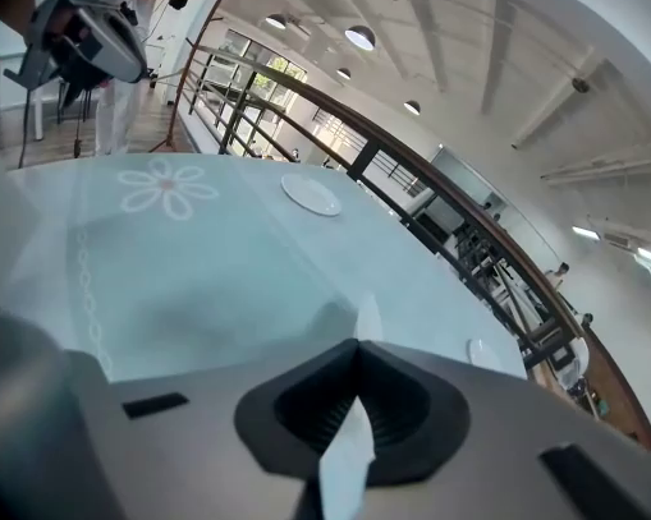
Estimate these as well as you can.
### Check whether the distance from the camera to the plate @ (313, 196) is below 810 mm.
Yes.

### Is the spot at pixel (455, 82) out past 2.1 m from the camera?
Yes.

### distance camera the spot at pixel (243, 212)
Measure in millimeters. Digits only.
297

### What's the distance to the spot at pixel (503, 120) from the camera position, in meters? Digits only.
3.042

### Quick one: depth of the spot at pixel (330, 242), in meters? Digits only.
0.360

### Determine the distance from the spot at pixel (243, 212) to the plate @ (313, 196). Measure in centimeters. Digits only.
19.5

